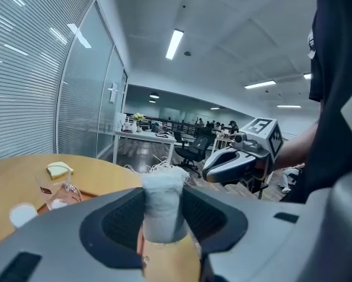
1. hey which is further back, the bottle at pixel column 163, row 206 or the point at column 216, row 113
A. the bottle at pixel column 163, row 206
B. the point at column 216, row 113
B
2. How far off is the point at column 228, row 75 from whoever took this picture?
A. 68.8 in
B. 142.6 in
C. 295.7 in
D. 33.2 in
B
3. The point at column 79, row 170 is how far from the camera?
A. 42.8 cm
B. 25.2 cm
A
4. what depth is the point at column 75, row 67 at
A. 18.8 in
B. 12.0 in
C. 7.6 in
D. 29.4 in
D
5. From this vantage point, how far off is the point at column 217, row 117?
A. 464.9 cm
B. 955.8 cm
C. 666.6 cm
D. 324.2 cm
A
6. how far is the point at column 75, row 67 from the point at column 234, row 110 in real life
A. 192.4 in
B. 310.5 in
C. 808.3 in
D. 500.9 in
A
